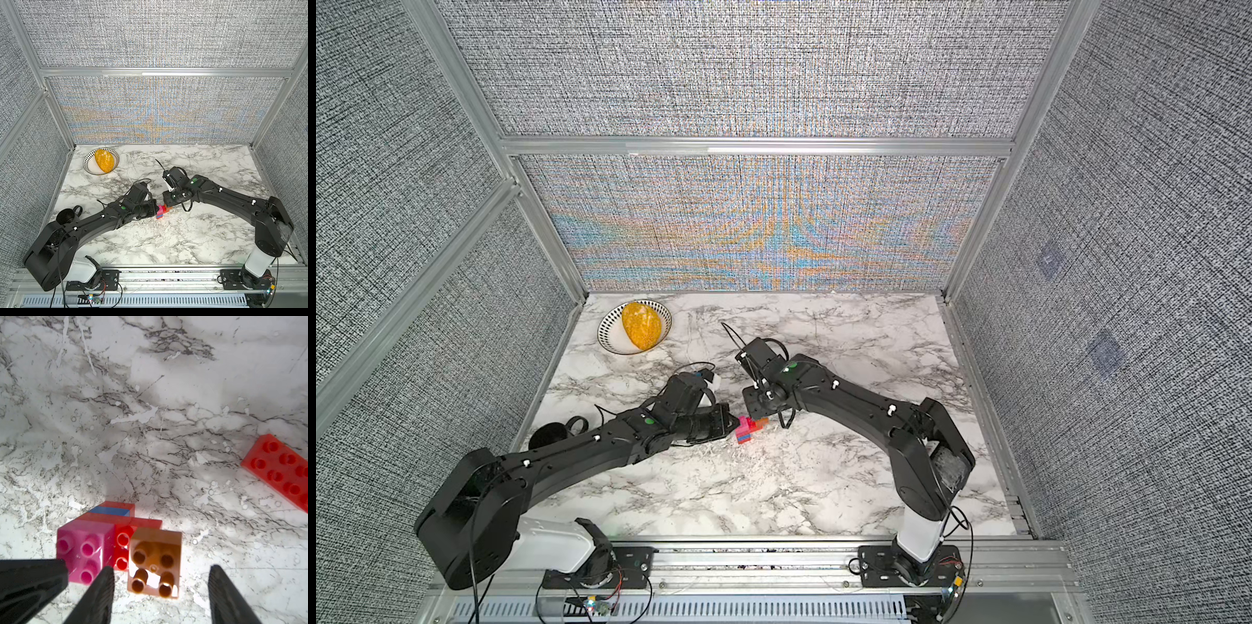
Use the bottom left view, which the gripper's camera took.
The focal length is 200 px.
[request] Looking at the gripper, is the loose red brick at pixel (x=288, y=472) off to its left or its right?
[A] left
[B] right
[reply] B
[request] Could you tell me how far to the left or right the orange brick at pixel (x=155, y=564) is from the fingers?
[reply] 5 mm to the left
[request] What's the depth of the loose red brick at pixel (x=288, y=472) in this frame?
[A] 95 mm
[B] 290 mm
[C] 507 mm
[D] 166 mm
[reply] D
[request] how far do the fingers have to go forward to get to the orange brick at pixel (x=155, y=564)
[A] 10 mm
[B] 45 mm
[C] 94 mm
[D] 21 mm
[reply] D
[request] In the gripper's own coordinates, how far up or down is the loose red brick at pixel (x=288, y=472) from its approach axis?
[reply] 7 mm up
